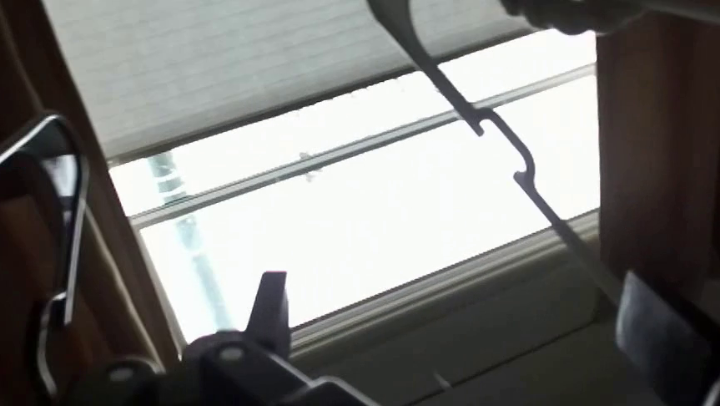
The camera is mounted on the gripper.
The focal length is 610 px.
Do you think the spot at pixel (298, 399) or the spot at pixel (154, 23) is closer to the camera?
spot at pixel (298, 399)
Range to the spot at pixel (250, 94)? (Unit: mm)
998
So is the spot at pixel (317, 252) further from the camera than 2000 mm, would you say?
No.
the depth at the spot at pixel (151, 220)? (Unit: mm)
1066
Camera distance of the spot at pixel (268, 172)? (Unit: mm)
1140
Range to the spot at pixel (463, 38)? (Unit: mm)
1130
